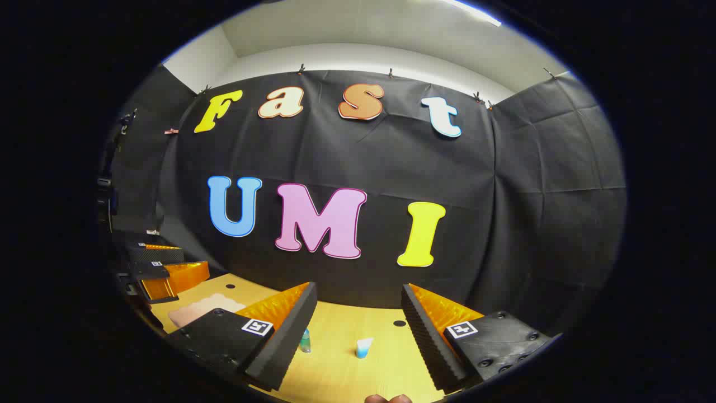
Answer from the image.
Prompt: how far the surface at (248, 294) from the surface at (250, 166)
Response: Around 28.1 inches

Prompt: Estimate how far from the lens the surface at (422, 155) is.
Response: Around 27.2 inches

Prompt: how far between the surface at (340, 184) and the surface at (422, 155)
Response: Around 14.4 inches

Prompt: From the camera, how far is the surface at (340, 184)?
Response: Around 27.2 inches

